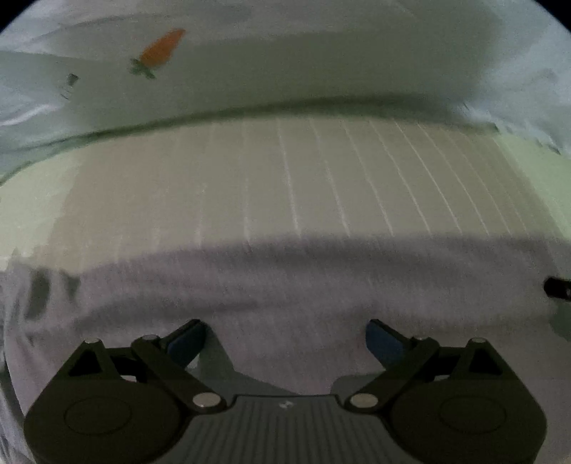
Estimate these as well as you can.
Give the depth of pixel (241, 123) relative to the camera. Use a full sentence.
From where the picture was taken, pixel (241, 123) is about 0.281 meters away.
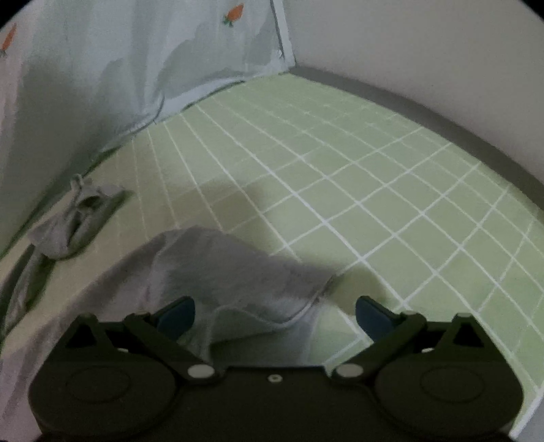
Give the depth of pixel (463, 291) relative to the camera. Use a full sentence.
From where the picture was taken, pixel (463, 291) is about 0.161 meters away.
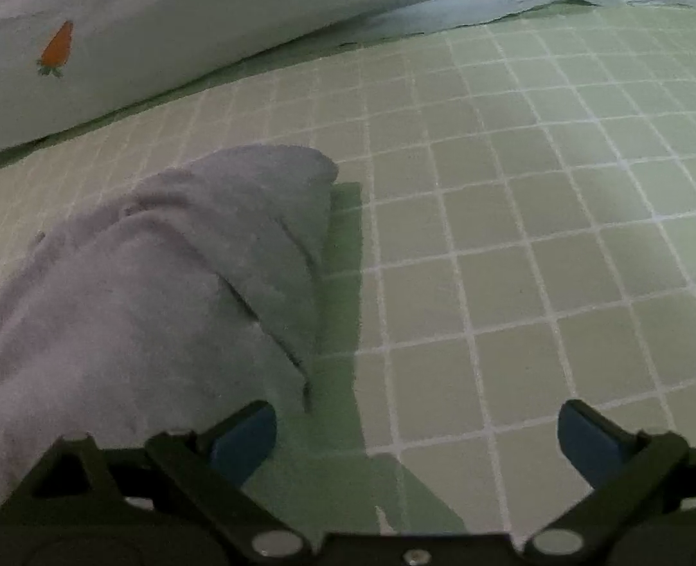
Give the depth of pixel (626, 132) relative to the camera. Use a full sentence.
From where the picture was taken, pixel (626, 132) is about 0.245 meters away.
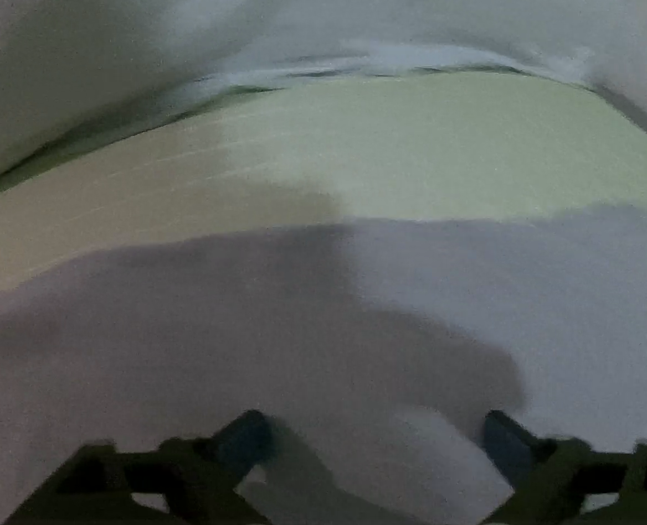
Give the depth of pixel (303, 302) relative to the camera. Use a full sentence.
From where the picture was taken, pixel (303, 302) is about 0.204 meters away.
